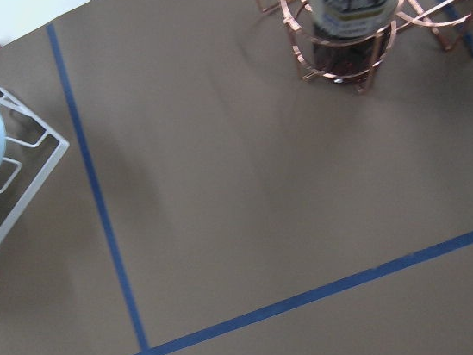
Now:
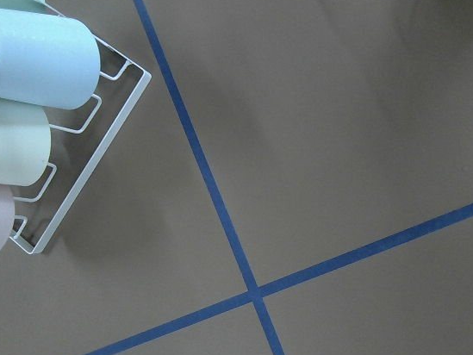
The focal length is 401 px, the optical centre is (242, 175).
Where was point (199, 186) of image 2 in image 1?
[104, 250]
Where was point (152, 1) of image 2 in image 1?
[76, 77]
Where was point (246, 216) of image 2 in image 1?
[143, 281]
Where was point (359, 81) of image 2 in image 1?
[247, 163]
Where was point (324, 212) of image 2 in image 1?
[211, 281]
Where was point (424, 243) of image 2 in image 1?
[294, 314]
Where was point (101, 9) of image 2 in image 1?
[30, 80]
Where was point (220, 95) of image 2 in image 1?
[129, 167]
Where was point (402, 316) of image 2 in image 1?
out of view
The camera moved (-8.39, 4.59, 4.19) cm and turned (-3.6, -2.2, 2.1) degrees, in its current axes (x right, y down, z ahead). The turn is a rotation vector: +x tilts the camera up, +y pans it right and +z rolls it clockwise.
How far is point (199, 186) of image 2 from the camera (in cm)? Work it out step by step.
Same point in image 1: (104, 250)
Lens distortion: small
Without the rotation = (104, 250) rotated by (3.6, 2.2, -2.1) degrees = (125, 228)
Disparity in x = 125 - 199 = -74 px
Pixels from centre = 125 - 242 = -117 px
Depth = (focal length × move right - pixels from centre × move ahead) / disparity = (401 × (-8.39) - (-117) × 4.19) / (-74) = (-3364.39 - (-490.23)) / (-74) = -2874.16 / (-74) = 38.8 cm
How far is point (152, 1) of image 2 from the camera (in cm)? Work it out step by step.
Same point in image 1: (76, 77)
Lens distortion: small
Without the rotation = (76, 77) rotated by (3.6, 2.2, -2.1) degrees = (87, 58)
Disparity in x = 87 - 152 = -65 px
Pixels from centre = 87 - 242 = -155 px
Depth = (focal length × move right - pixels from centre × move ahead) / disparity = (401 × (-8.39) - (-155) × 4.19) / (-65) = (-3364.39 - (-649.45)) / (-65) = -2714.94 / (-65) = 41.8 cm
